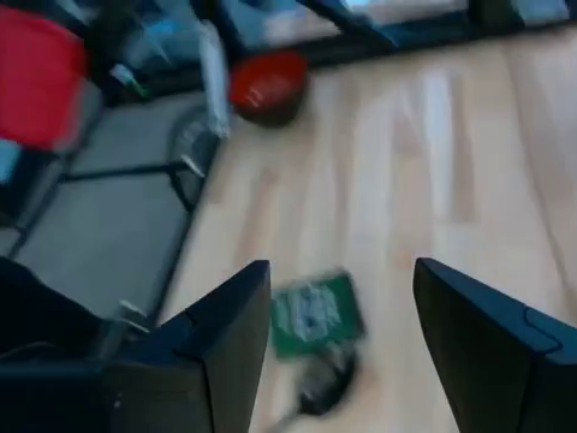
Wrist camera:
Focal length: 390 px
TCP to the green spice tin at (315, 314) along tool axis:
19 cm
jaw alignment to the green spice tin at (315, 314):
Left by 1 cm, down by 14 cm
